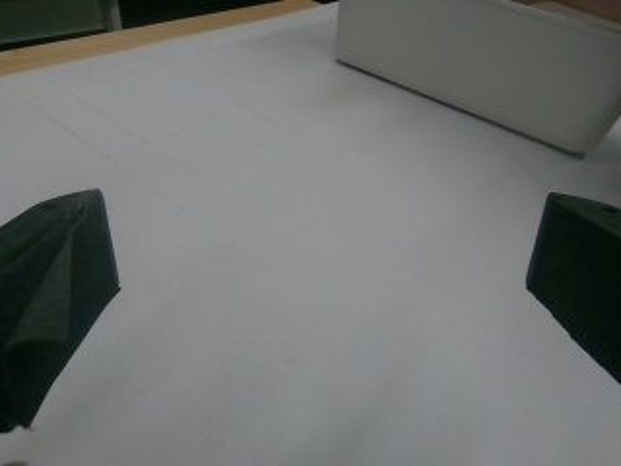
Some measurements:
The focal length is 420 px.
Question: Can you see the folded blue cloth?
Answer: No.

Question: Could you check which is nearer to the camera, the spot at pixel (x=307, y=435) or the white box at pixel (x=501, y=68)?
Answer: The spot at pixel (x=307, y=435).

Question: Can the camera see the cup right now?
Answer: No.

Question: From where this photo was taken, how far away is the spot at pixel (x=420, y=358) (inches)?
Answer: Roughly 9.1 inches.

